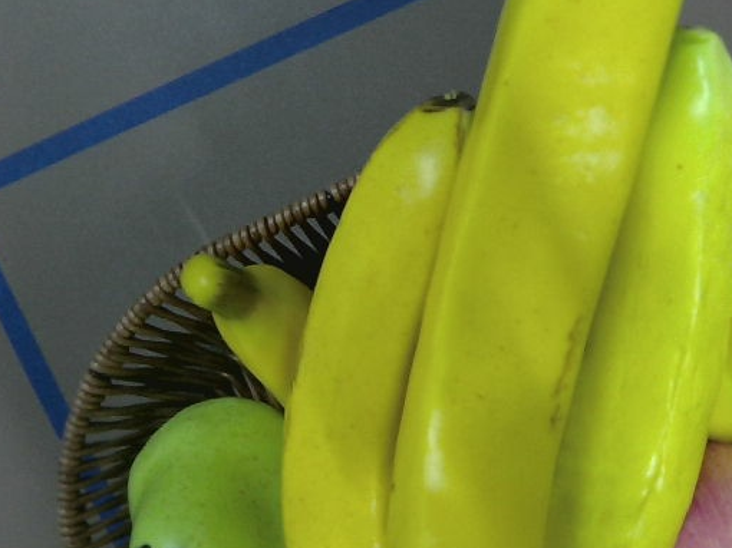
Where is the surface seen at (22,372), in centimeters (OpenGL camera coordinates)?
(-14.3, -4.1, -28.5)

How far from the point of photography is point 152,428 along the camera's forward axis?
262 millimetres

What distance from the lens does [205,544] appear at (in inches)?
7.69

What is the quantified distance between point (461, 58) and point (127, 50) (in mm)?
131

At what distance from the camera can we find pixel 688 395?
0.540 ft

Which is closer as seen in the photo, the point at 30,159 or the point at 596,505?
the point at 596,505

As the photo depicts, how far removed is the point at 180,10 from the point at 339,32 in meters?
0.06

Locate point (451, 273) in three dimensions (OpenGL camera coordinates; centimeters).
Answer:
(1.8, 0.0, -13.8)

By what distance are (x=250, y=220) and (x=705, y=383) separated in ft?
0.58

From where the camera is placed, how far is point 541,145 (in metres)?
0.13

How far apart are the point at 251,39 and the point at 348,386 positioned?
14.9 cm

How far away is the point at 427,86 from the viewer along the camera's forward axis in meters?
0.26

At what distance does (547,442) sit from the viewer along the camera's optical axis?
13.9 cm

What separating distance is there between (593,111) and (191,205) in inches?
7.11

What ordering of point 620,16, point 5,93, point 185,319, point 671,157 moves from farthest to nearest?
point 5,93, point 185,319, point 671,157, point 620,16

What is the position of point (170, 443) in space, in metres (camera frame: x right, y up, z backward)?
(-0.066, -0.057, -0.230)

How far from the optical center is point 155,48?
0.26 meters

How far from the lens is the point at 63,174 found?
270mm

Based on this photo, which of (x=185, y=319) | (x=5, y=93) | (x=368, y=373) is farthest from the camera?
(x=5, y=93)

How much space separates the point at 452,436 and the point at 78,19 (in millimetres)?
222

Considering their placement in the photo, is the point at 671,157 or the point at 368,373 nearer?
the point at 671,157

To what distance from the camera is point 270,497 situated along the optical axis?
216 millimetres
